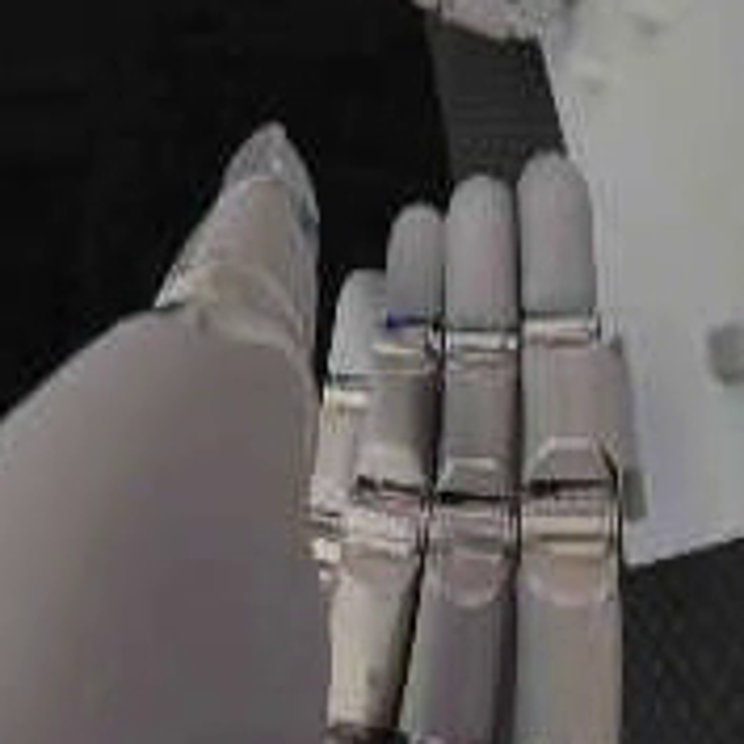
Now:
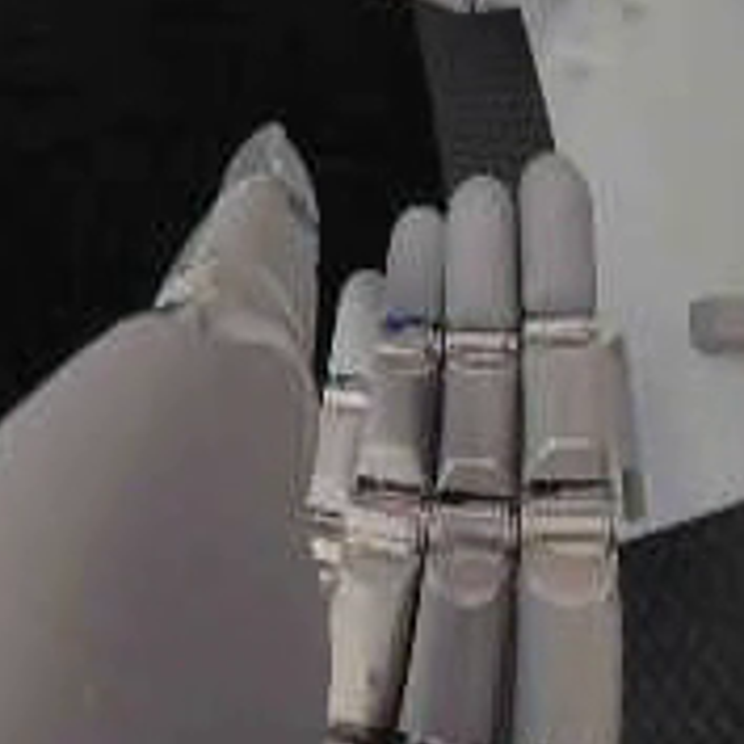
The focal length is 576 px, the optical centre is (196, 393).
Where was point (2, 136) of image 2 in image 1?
[9, 143]
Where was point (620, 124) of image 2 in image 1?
[635, 141]
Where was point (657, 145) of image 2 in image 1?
[673, 164]
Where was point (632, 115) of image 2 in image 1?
[648, 133]
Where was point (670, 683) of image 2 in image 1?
[681, 708]
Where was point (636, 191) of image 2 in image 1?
[652, 210]
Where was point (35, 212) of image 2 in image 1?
[43, 219]
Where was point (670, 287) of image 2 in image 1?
[685, 310]
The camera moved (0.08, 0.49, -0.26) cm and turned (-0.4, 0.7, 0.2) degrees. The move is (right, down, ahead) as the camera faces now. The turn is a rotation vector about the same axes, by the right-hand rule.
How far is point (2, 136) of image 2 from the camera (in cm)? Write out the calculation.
In image 1: (9, 143)
Lens distortion: too large to triangulate
Depth ≈ 96.5 cm
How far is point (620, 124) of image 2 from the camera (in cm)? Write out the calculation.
In image 1: (635, 141)
Lens distortion: too large to triangulate
Depth ≈ 18.1 cm
